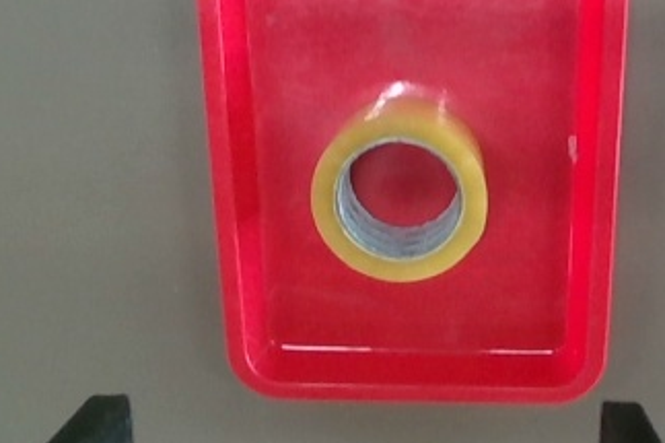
Please find the distance between the tape seen at [400, 192] and the gripper's fingertips.
around 394 millimeters
